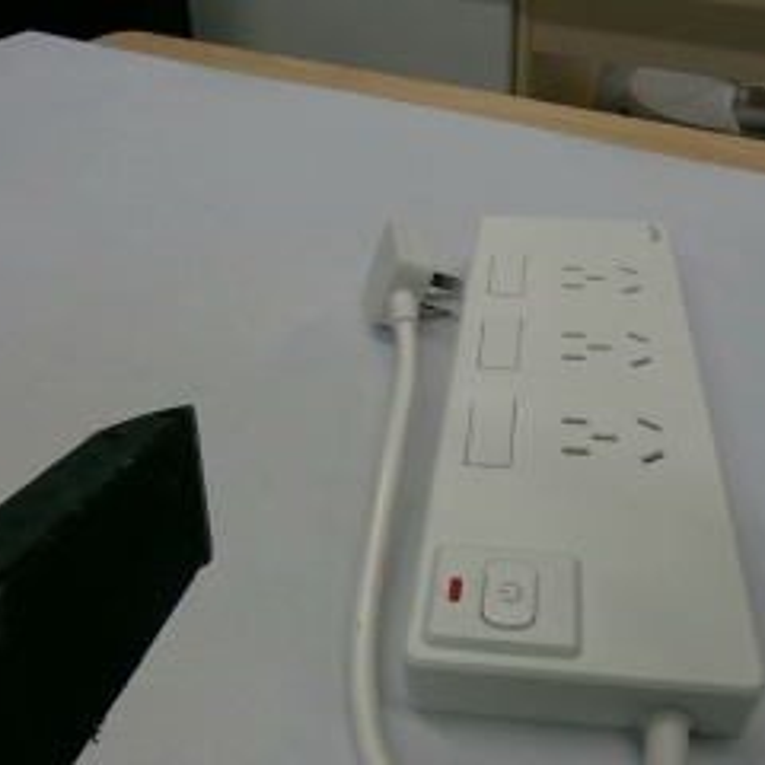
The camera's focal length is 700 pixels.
the plug at (x=406, y=275) vs the switch at (x=508, y=600) farther: The plug
the switch at (x=508, y=600) breadth: 1.3 cm
